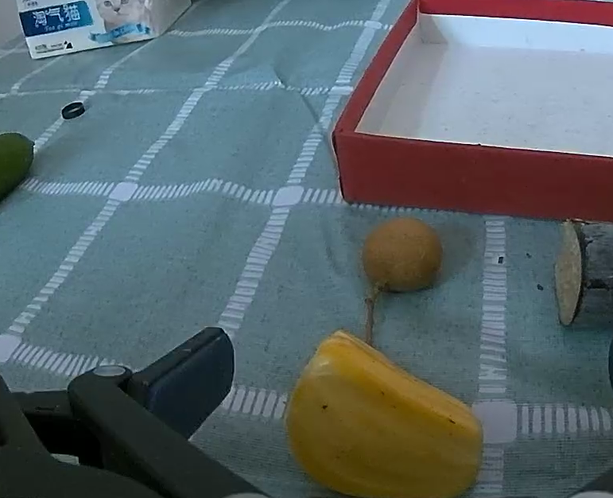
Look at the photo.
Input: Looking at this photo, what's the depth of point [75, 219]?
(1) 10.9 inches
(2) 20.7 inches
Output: (1) 10.9 inches
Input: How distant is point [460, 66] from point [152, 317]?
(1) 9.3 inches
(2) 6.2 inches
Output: (1) 9.3 inches
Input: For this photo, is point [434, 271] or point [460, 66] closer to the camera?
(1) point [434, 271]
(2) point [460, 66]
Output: (1) point [434, 271]
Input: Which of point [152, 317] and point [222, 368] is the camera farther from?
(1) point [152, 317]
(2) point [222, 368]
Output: (1) point [152, 317]
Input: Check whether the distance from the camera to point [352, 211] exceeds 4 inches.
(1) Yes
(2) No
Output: (1) Yes
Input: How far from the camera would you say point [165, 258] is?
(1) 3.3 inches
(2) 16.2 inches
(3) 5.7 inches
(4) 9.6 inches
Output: (4) 9.6 inches
